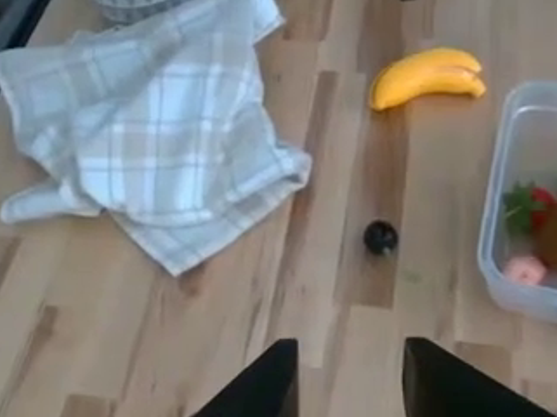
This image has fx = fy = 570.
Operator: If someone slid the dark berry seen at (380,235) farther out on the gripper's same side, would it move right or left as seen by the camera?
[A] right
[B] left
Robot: [A] right
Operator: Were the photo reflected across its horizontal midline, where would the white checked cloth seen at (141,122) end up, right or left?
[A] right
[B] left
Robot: [B] left
